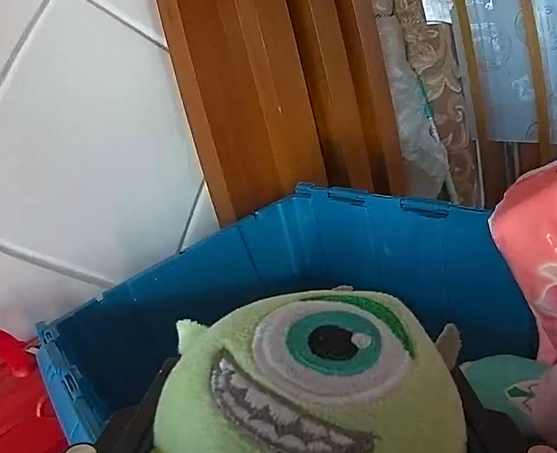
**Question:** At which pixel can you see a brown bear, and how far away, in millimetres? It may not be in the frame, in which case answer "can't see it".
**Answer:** can't see it

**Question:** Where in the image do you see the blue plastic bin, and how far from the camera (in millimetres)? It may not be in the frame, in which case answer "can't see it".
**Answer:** (310,242), 618 mm

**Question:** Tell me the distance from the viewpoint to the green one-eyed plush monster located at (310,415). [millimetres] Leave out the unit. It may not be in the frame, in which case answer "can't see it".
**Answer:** 74

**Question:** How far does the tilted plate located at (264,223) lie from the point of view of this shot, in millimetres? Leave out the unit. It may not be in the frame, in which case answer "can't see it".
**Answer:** can't see it

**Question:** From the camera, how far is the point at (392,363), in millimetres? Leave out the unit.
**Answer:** 82

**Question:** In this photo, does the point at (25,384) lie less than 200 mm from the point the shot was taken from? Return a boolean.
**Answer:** false

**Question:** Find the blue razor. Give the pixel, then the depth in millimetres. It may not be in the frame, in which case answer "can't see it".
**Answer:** can't see it

